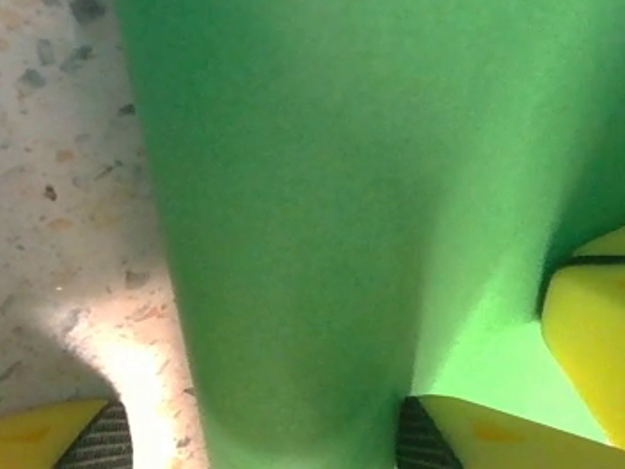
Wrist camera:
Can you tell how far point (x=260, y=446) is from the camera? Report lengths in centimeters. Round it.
10 cm
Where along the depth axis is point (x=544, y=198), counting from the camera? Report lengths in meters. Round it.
0.11 m
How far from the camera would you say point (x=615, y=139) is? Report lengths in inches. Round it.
4 in
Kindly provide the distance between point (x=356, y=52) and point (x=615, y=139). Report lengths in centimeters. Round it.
6 cm
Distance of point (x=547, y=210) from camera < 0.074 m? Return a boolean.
false
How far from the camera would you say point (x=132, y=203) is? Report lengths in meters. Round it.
0.08 m
